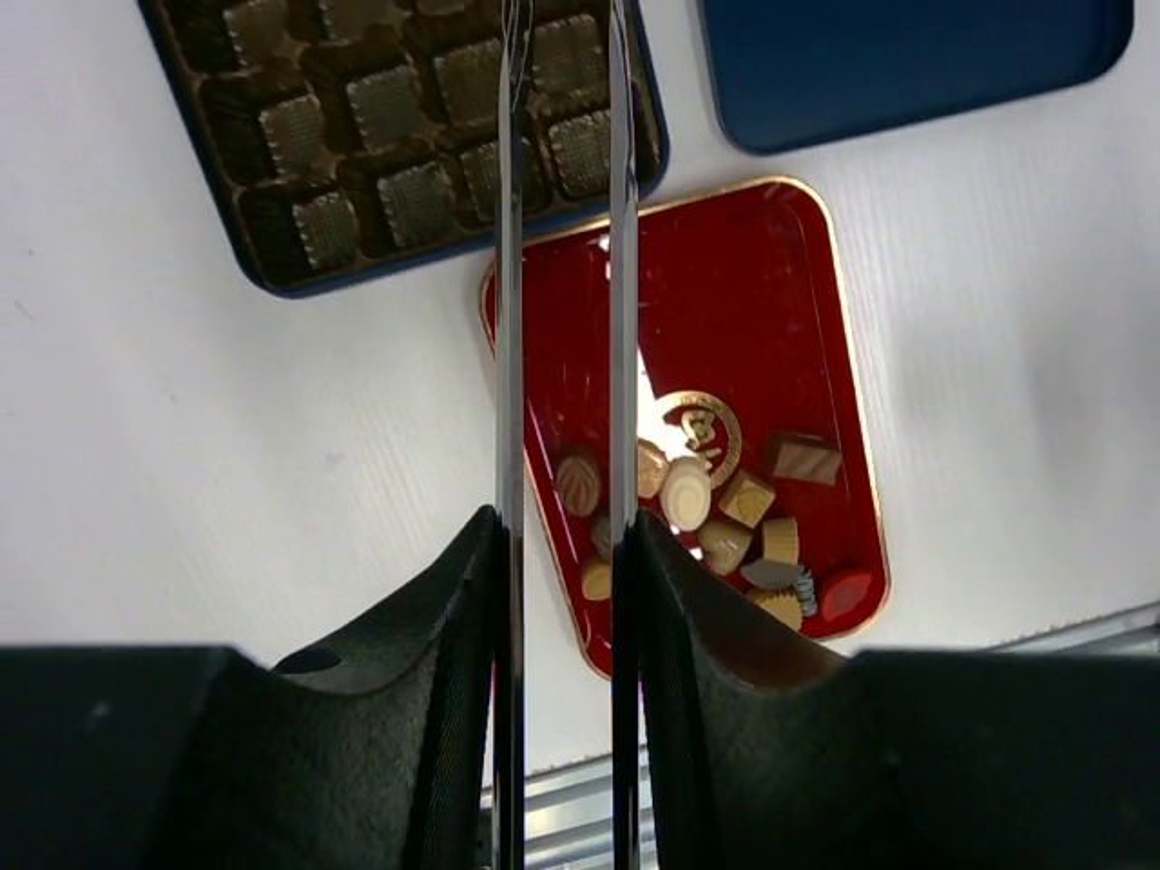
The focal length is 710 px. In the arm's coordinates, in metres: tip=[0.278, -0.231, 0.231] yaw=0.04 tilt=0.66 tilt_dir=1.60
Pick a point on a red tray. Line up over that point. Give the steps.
Red tray: pixel (744, 325)
Spot straight below the gripper: (566, 382)
Gap right in the image ≈ 0.088 m
Gap up in the image ≈ 0.028 m
Image right, in the arm's axes = (cos(yaw), sin(yaw)) = (cos(0.04), sin(0.04)) = (0.999, 0.040)
Image up, in the arm's axes = (-sin(yaw), cos(yaw)) = (-0.040, 0.999)
Move = gap right × image right + gap up × image up = 0.088 × (0.999, 0.040) + 0.028 × (-0.040, 0.999) = (0.087, 0.031) m
Goal = tip + move = (0.278, -0.231) + (0.087, 0.031) = (0.365, -0.200) m
Distance to move = √(0.087² + 0.031²) = 0.092 m
Lined up to begin with (within 0.02 m)? 0.092 ≥ 0.02, so no
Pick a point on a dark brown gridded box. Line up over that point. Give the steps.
Dark brown gridded box: pixel (339, 116)
Spot straight below the gripper: (566, 382)
Gap right in the image ≈ -0.096 m
Gap up in the image ≈ 0.119 m
Image right, in the arm's axes = (cos(yaw), sin(yaw)) = (cos(0.04), sin(0.04)) = (0.999, 0.040)
Image up, in the arm's axes = (-sin(yaw), cos(yaw)) = (-0.040, 0.999)
Move = gap right × image right + gap up × image up = -0.096 × (0.999, 0.040) + 0.119 × (-0.040, 0.999) = (-0.101, 0.115) m
Goal = tip + move = (0.278, -0.231) + (-0.101, 0.115) = (0.177, -0.116) m
Distance to move = √((-0.101)² + 0.115²) = 0.153 m
Lined up to begin with (within 0.02 m)? 0.153 ≥ 0.02, so no
